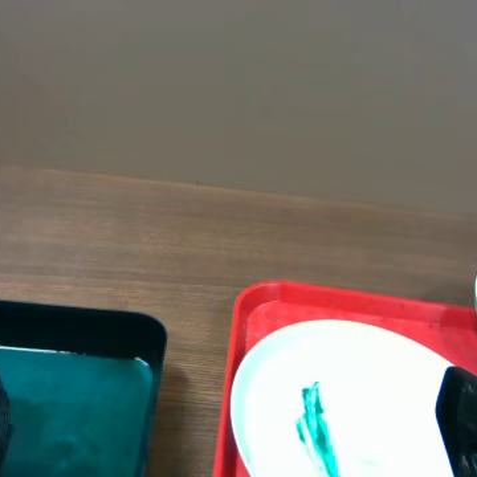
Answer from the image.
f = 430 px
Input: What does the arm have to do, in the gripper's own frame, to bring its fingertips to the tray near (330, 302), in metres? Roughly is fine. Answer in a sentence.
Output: It's 0.10 m to the right, 0.16 m down and 0.26 m forward.
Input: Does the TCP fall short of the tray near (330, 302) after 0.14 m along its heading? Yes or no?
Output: Yes.
